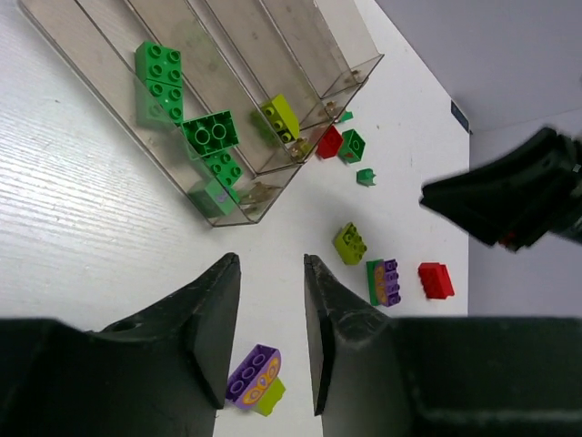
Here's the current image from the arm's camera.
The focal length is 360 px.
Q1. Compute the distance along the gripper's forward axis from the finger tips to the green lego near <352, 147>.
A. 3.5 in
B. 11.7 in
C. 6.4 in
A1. B

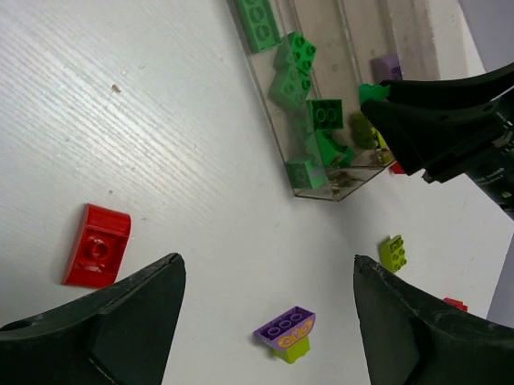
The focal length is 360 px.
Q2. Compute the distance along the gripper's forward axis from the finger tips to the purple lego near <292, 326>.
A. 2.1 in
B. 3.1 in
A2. B

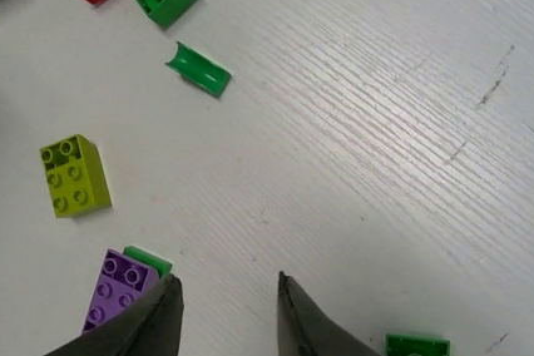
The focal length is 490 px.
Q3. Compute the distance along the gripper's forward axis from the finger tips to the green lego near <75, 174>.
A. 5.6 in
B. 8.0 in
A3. A

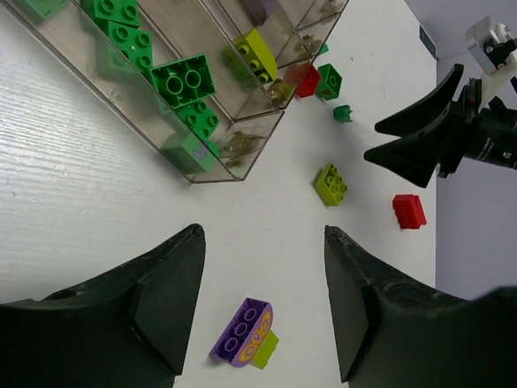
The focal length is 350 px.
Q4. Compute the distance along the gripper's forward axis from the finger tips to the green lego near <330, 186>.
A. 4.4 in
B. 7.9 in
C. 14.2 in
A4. B

